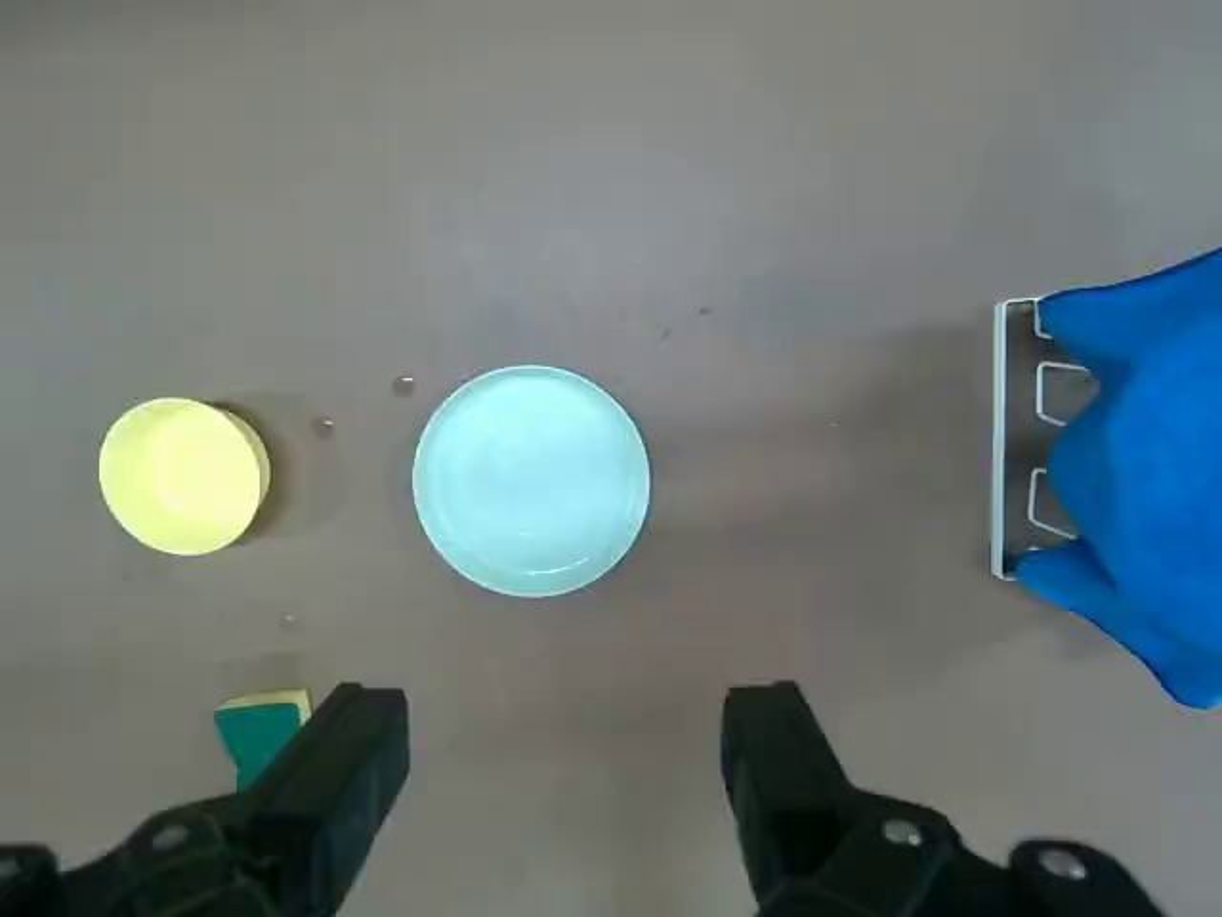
For this image, determine the depth of the plate at <531, 480>. I need it in cm.
Maybe 59.1cm.
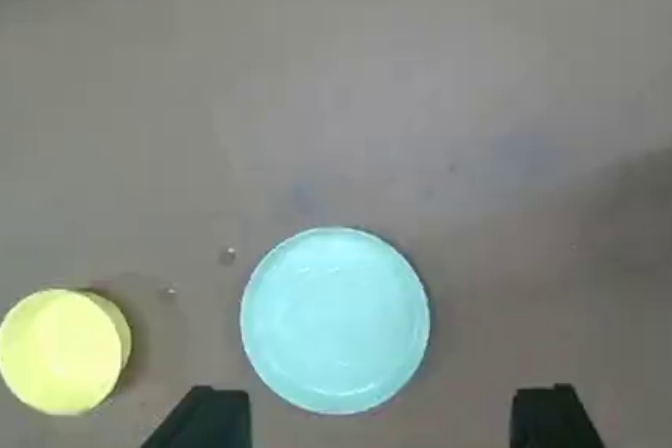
For this image, determine the depth of the small yellow dish at <64, 350>. I need it in cm.
Maybe 61.1cm.
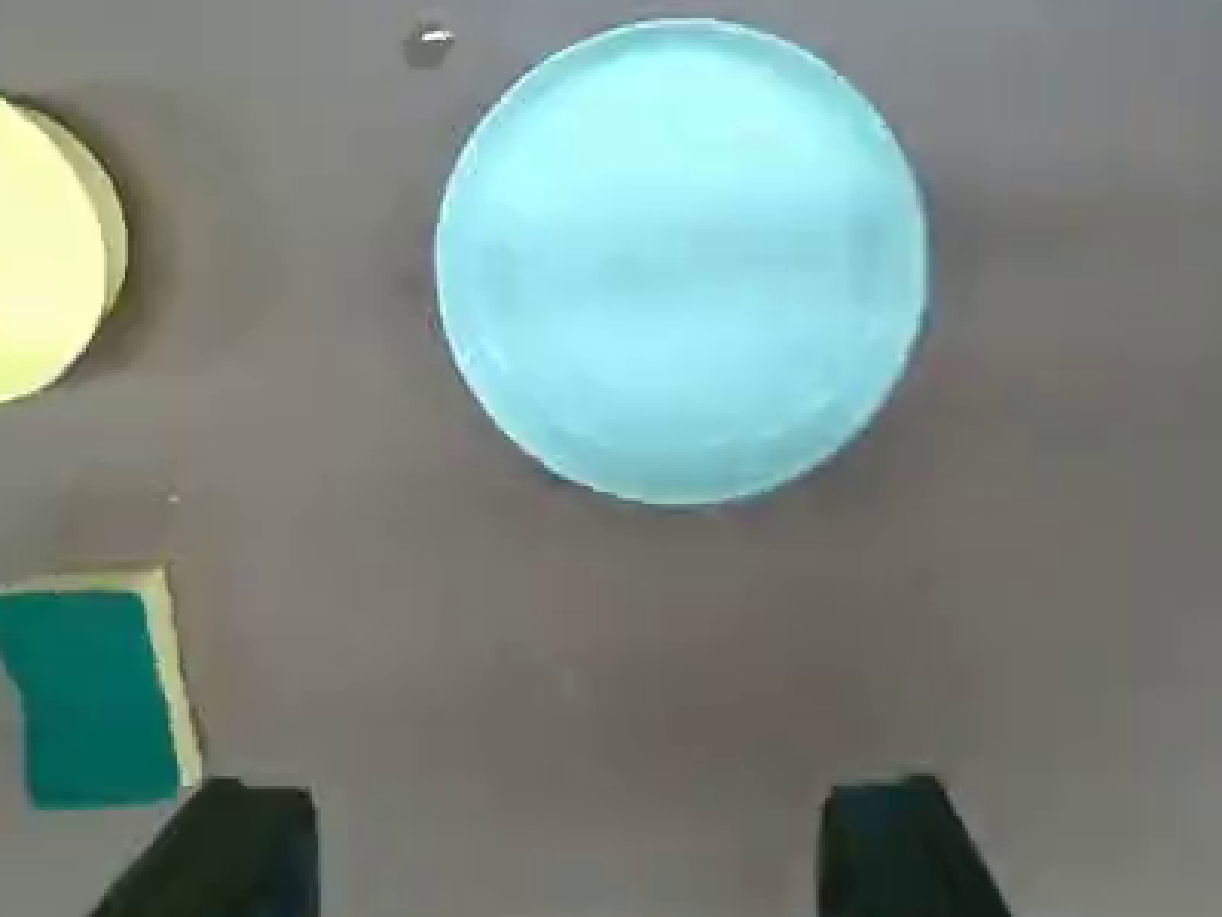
For this image, determine the depth of the sponge at <93, 686>. I need it in cm.
Maybe 50.0cm.
